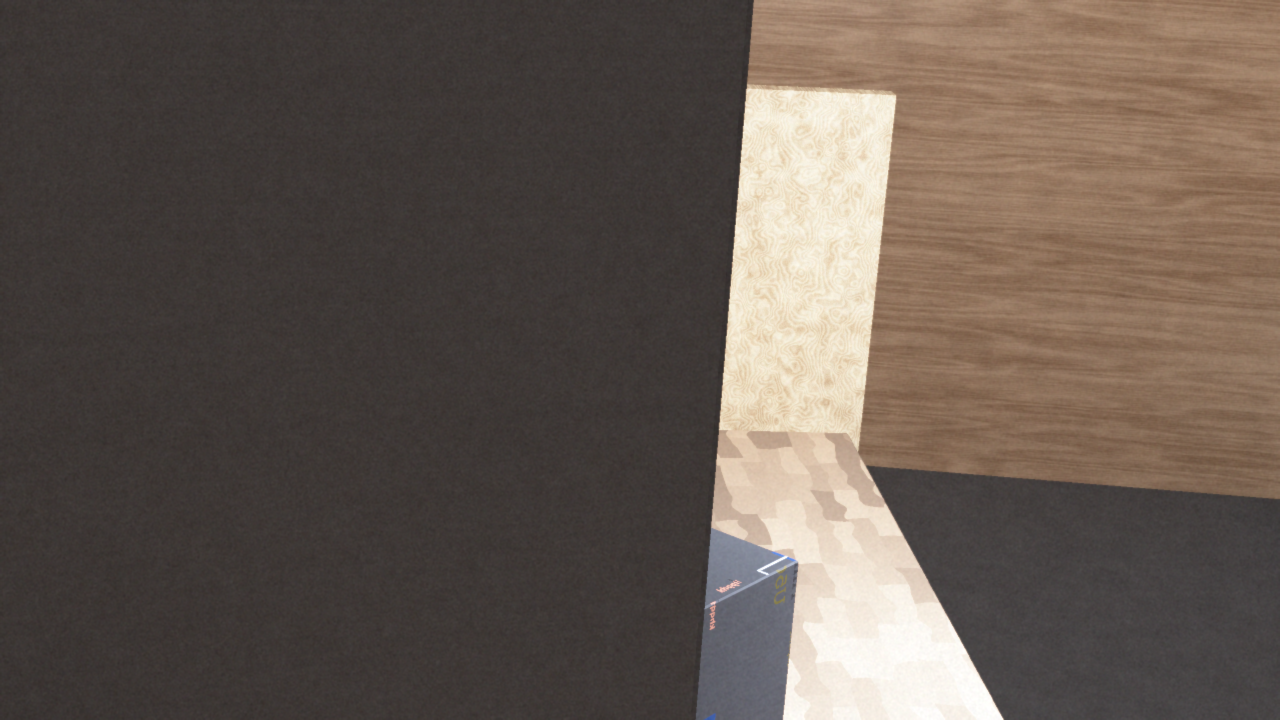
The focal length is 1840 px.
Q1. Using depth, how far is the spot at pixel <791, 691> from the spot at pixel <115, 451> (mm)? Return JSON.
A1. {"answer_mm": 689}

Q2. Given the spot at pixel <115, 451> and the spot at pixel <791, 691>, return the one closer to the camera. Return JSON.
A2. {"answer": "spot at pixel <115, 451>"}

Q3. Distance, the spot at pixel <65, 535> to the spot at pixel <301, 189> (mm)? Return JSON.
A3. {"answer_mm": 134}

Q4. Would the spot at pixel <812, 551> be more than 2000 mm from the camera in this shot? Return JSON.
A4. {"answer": false}

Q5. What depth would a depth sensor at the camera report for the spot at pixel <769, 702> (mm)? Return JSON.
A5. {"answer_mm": 881}

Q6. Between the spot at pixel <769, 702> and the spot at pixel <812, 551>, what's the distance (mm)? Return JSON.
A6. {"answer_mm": 525}

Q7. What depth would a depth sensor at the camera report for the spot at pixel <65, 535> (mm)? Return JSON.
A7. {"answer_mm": 585}

